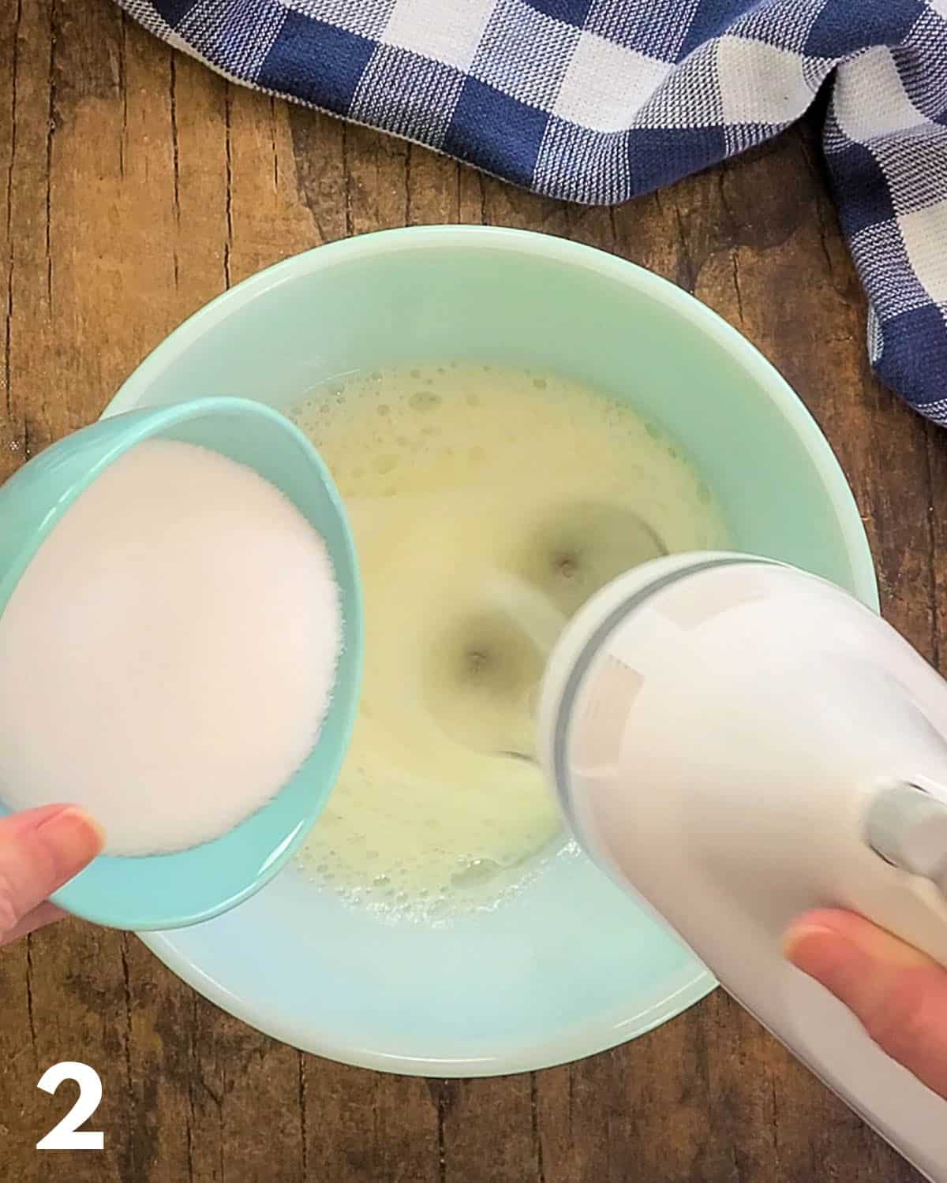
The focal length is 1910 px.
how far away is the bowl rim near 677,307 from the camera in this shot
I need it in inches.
That's 22.1 inches.
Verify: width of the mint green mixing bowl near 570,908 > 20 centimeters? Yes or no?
Yes.
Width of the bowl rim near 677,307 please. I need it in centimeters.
About 24.5 centimeters.
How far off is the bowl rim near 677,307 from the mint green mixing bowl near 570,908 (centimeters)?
Close to 19.5 centimeters.
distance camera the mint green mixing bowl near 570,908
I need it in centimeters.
About 61.6 centimeters from the camera.
